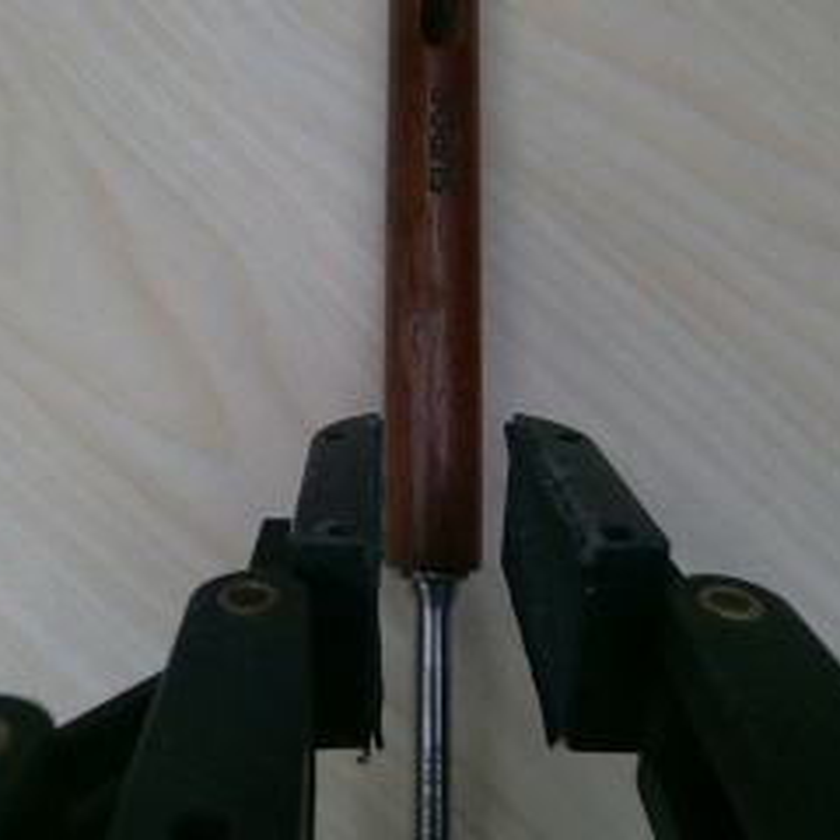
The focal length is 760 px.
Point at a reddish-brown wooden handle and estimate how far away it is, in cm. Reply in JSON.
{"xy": [425, 435], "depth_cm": 11.2}
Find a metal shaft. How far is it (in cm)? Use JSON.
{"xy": [435, 586], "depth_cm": 11.1}
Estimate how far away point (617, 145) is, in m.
0.161
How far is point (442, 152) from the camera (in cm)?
13.9
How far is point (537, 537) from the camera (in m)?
0.086
